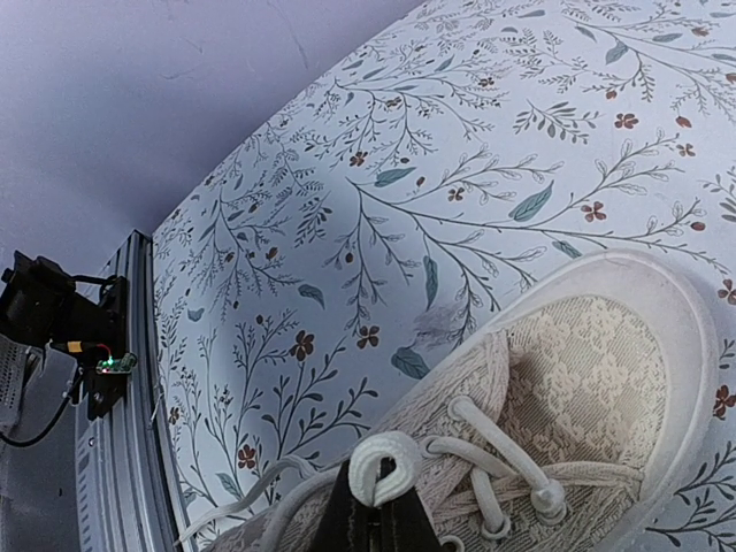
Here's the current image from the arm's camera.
**Question:** Give the distance from the end effector fingertips to the shoe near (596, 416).
a. 0.069 m
b. 0.035 m
**Answer:** a.

